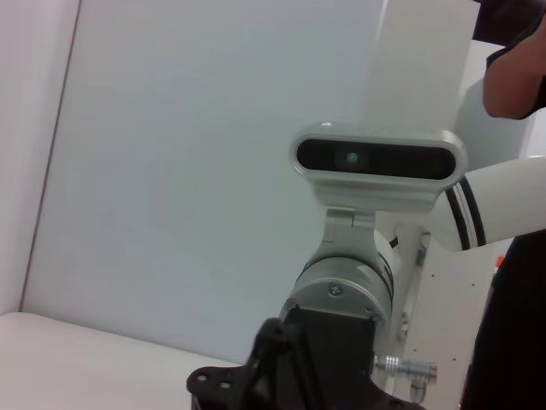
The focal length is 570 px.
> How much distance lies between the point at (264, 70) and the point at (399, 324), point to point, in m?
1.272
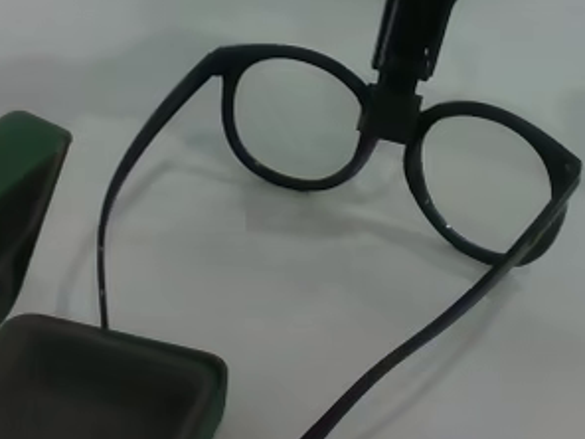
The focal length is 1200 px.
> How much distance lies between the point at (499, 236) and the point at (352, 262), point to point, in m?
0.061
